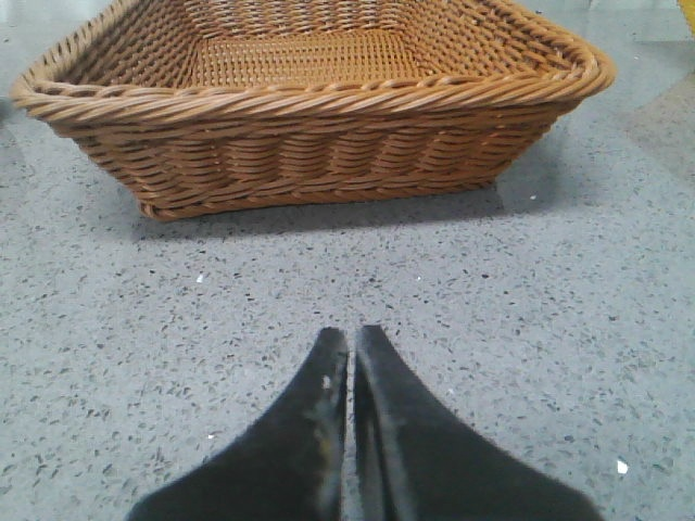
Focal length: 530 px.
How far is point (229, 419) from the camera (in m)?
0.160
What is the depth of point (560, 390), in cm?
16.7
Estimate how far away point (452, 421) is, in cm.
7.4
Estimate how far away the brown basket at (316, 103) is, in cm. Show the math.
Real span ≈ 20.7 cm
Edges: (26, 110), (572, 110)
Span in the image = 572 − 26 = 546 px
Depth = focal length × real span ÷ span in the image = 530 × 20.7 ÷ 546 = 20.1 cm
